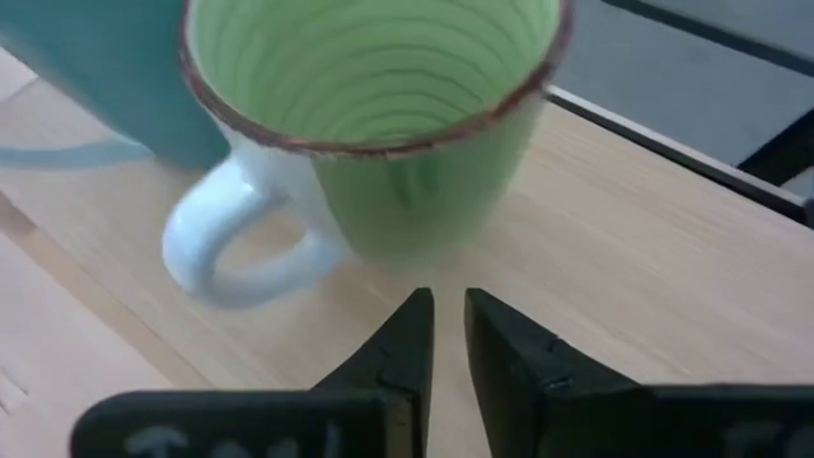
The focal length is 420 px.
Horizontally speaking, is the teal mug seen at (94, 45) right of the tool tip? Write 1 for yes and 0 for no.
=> 0
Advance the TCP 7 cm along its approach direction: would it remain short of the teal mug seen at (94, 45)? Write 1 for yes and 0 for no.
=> 0
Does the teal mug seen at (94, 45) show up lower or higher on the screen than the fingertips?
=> higher
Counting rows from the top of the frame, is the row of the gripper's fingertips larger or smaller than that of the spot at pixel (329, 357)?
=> smaller
